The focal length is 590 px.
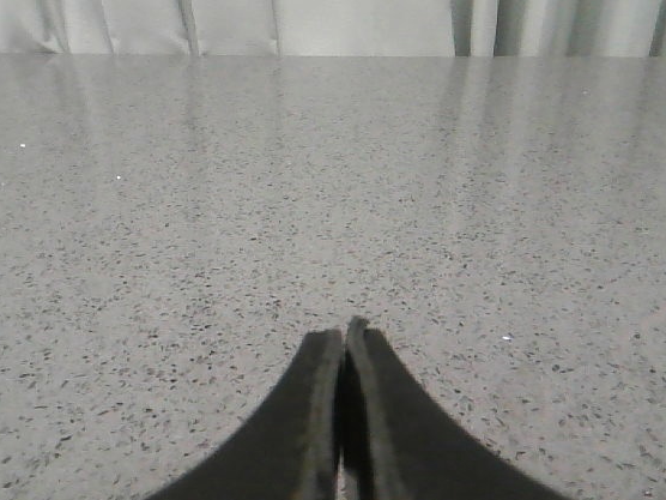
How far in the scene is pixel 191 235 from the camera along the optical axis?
296 mm

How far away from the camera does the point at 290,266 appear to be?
27.0cm

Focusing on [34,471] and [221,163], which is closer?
[34,471]

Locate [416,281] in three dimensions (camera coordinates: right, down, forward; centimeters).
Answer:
(3.7, 1.4, 26.0)

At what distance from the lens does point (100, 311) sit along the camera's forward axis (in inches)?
9.53

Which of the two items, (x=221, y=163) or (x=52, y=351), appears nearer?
(x=52, y=351)

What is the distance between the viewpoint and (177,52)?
648 mm

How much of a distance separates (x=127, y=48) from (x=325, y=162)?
0.383 metres

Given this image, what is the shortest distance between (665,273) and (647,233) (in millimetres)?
39

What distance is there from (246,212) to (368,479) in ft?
0.819

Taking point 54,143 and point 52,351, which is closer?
point 52,351

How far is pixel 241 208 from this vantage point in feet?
1.057

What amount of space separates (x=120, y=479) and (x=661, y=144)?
0.395 metres

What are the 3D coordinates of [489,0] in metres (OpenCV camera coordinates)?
(0.167, -0.266, 0.622)

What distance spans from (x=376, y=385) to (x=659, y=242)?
0.812 feet

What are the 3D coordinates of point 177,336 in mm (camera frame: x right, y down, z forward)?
(-59, 33, 227)

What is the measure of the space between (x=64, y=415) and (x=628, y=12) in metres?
0.662

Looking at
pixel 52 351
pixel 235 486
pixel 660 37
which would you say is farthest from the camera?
pixel 660 37

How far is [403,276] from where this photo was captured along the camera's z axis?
0.262m

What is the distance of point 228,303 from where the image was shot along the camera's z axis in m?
0.245

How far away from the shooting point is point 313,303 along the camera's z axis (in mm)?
245

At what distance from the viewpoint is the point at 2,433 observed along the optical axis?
0.615 ft

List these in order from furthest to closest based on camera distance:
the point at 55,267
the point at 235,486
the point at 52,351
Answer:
1. the point at 55,267
2. the point at 52,351
3. the point at 235,486
